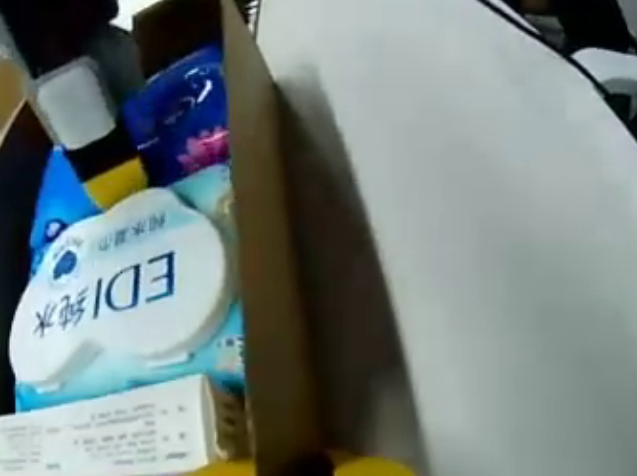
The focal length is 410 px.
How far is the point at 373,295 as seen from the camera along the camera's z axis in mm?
177

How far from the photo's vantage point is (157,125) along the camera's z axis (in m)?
0.186

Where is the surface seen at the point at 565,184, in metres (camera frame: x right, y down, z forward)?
(0.126, -0.030, 0.177)

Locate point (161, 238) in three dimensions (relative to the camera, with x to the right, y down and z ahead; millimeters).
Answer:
(-56, -1, 137)

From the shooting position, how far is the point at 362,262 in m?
0.186

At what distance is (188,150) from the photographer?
0.561 feet

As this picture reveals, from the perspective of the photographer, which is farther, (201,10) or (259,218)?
(201,10)

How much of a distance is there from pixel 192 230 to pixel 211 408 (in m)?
0.063

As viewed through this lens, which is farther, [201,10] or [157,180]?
[201,10]

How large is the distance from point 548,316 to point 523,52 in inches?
7.31

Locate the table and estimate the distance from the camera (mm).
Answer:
[528,293], 157 mm

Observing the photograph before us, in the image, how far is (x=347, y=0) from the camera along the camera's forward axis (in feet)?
1.043

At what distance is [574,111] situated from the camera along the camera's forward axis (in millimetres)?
197

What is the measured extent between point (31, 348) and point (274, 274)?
0.106 m

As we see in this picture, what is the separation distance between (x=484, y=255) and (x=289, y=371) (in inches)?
4.07

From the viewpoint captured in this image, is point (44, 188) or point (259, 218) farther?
point (44, 188)

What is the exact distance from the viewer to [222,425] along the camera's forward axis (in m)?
0.098

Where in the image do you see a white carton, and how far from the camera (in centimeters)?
(108, 436), 9.9 centimeters

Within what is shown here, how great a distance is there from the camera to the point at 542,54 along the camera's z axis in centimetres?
22.6
